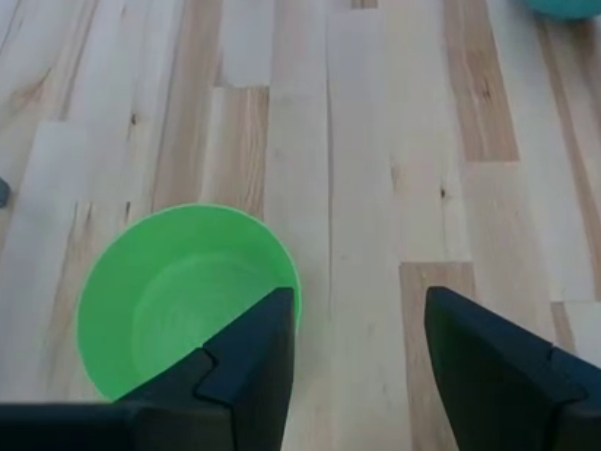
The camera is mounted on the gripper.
What's the distance to pixel (241, 66) from the camera position? [centimeters]
Answer:
about 37.6 cm
What's the camera's distance to pixel (572, 94)? [centimeters]
Answer:
about 34.4 cm
For this photo, is pixel (347, 140) or pixel (326, 364) closer to the camera?
Answer:
pixel (326, 364)
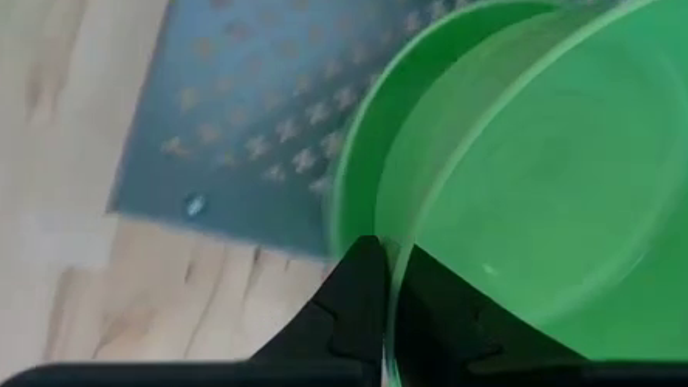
What's the distance to pixel (31, 22) from the camera position? [centimeters]
Answer:
about 24.8 cm
What's the camera's distance to pixel (96, 352)? [centimeters]
Answer:
about 27.9 cm
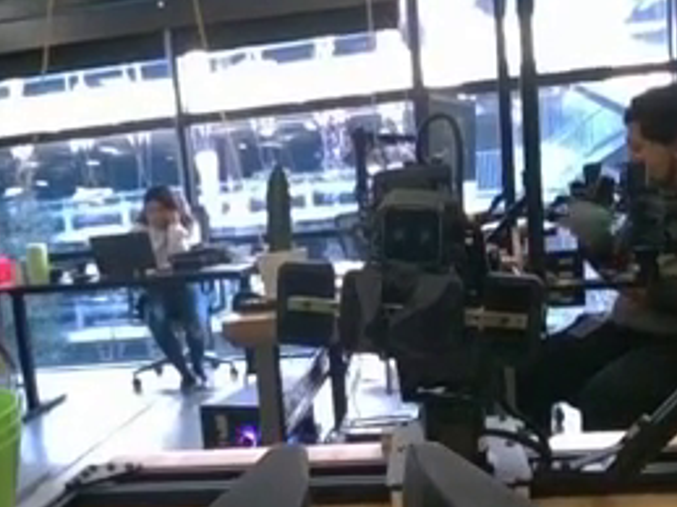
What's the distance to pixel (207, 476) from the camera position? [centimeters]
Answer:
about 82.7 cm
What's the camera's distance to pixel (165, 231)? [centimeters]
Answer:
about 446.4 cm
